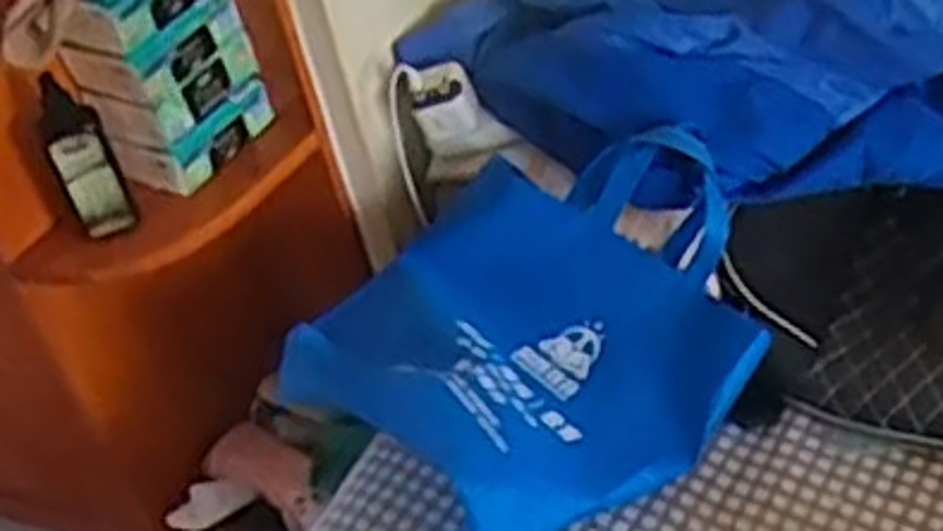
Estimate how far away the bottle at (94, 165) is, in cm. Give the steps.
Edges: (44, 72), (117, 235)
True size ≈ 17.8 cm
Size in the image = √((117 − 44)² + (235 − 72)²) = 179 px
Focal length ≈ 1340 px
Distance from the camera = focal length × true size / size in the image = 1340 × 17.8 / 179 = 133.3 cm
